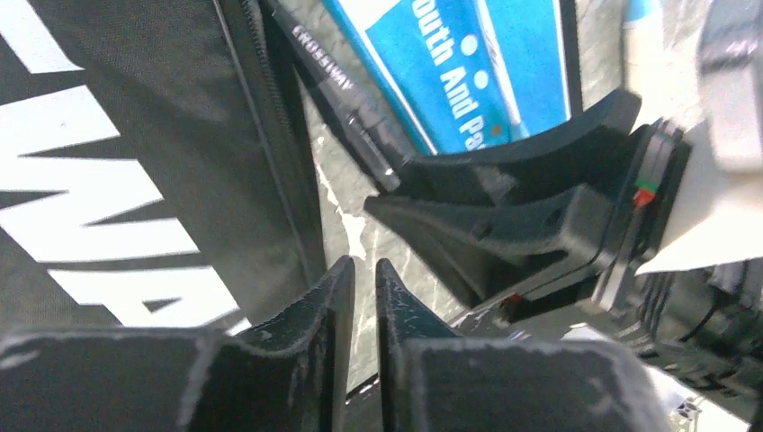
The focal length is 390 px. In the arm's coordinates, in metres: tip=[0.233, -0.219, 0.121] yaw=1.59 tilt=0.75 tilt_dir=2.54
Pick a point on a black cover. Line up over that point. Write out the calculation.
Black cover: pixel (141, 56)
Spot straight below the gripper: (296, 206)
Error right in the picture ~ -0.067 m
Error up in the picture ~ 0.079 m
Picture right, in the arm's axes = (cos(yaw), sin(yaw)) = (cos(1.59), sin(1.59)) = (-0.019, 1.000)
Picture up, in the arm's axes = (-sin(yaw), cos(yaw)) = (-1.000, -0.019)
Move = error right * picture right + error up * picture up = -0.067 * (-0.019, 1.000) + 0.079 * (-1.000, -0.019) = (-0.078, -0.069) m
Goal = tip + move = (0.233, -0.219) + (-0.078, -0.069) = (0.155, -0.288) m
Length of the move = sqrt((-0.078)**2 + (-0.069)**2) = 0.104 m
Lined up to begin with (within 0.02 m)? 0.104 >= 0.02, so no
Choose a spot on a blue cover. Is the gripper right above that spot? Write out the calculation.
Blue cover: pixel (417, 40)
Spot straight below the gripper: (296, 206)
Error right in the picture ~ 0.078 m
Error up in the picture ~ 0.095 m
Picture right, in the arm's axes = (cos(yaw), sin(yaw)) = (cos(1.59), sin(1.59)) = (-0.019, 1.000)
Picture up, in the arm's axes = (-sin(yaw), cos(yaw)) = (-1.000, -0.019)
Move = error right * picture right + error up * picture up = 0.078 * (-0.019, 1.000) + 0.095 * (-1.000, -0.019) = (-0.096, 0.076) m
Goal = tip + move = (0.233, -0.219) + (-0.096, 0.076) = (0.137, -0.143) m
Length of the move = sqrt((-0.096)**2 + 0.076**2) = 0.122 m
Lined up (within 0.02 m)? 0.122 >= 0.02, so no
